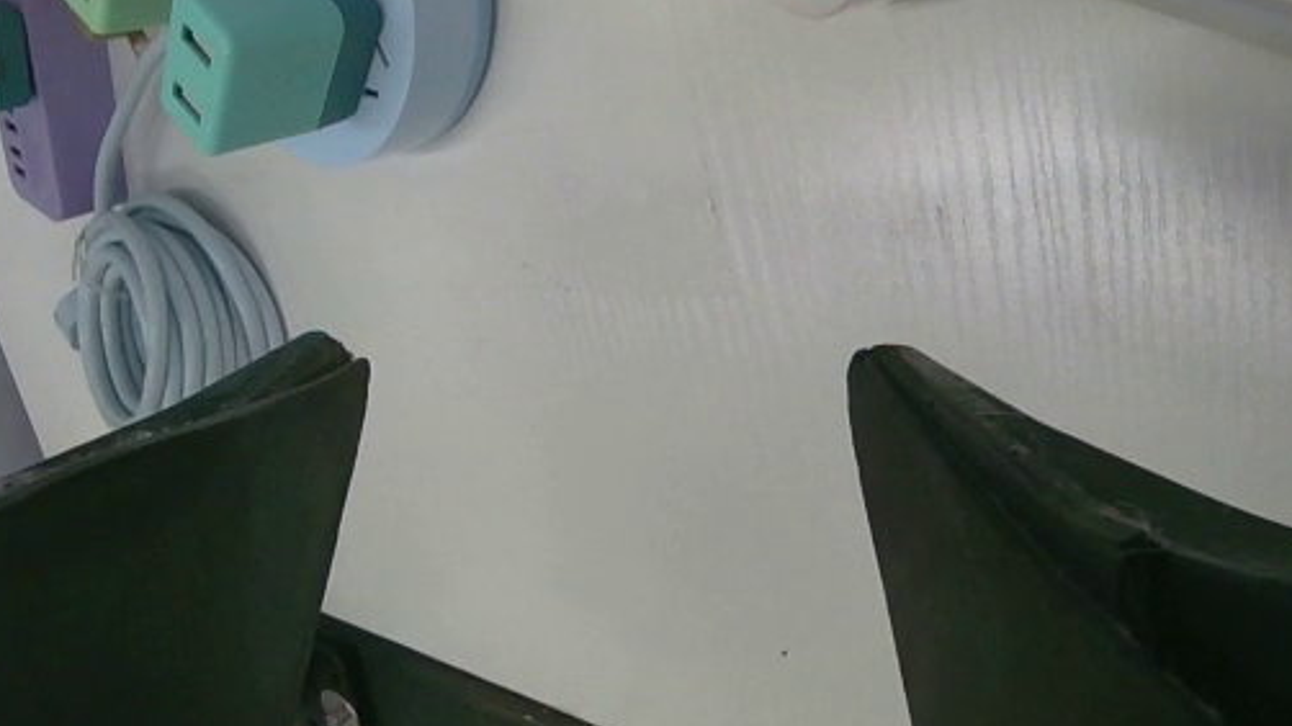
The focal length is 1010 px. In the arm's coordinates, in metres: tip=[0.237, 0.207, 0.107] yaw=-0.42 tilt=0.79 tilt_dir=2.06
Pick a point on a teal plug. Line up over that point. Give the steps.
Teal plug: pixel (274, 45)
Going straight down, the gripper lands at: (884, 175)
Offset right in the picture ≈ -0.128 m
Offset up in the picture ≈ 0.021 m
Picture right, in the arm's axes = (cos(yaw), sin(yaw)) = (cos(-0.42), sin(-0.42)) = (0.913, -0.408)
Picture up, in the arm's axes = (-sin(yaw), cos(yaw)) = (0.408, 0.913)
Move = offset right · picture right + offset up · picture up = -0.128 · (0.913, -0.408) + 0.021 · (0.408, 0.913) = (-0.108, 0.071) m
Target = tip + move = (0.237, 0.207) + (-0.108, 0.071) = (0.129, 0.278) m
Length of the move = √((-0.108)² + 0.071²) = 0.129 m
Lined up already (within 0.02 m)? 0.129 ≥ 0.02, so no
